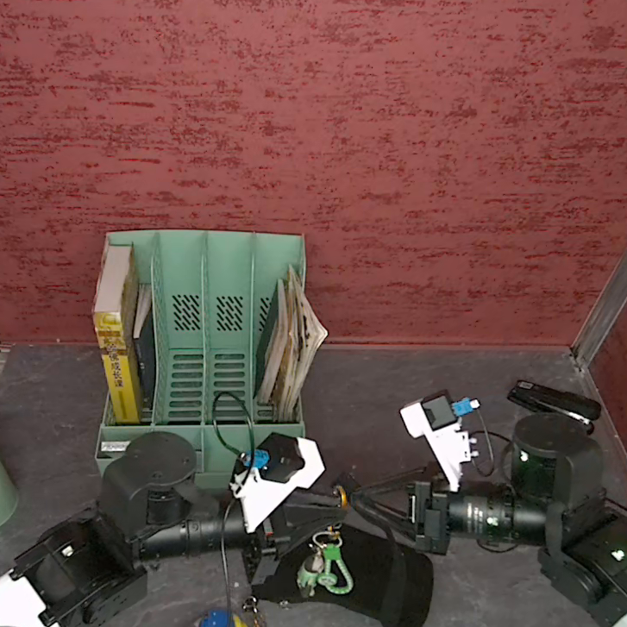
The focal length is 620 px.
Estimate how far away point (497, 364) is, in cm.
121.9
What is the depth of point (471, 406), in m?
0.59
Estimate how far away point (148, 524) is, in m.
0.50
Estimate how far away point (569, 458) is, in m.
0.50
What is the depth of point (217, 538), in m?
0.54
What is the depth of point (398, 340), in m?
1.27
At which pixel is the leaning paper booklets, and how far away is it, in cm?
(299, 333), 95.3 cm
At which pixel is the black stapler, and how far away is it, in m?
(578, 413), 1.088 m
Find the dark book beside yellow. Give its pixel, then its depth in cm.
(143, 335), 99.8 cm
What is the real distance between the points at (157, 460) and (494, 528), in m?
0.32
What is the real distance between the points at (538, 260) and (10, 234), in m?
0.93
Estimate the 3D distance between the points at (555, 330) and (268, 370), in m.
0.60
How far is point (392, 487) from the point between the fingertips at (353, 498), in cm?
5.0
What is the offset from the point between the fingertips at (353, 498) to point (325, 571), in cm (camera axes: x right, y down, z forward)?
-2.7, 8.0, 1.7
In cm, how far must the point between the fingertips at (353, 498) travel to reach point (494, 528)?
14.1
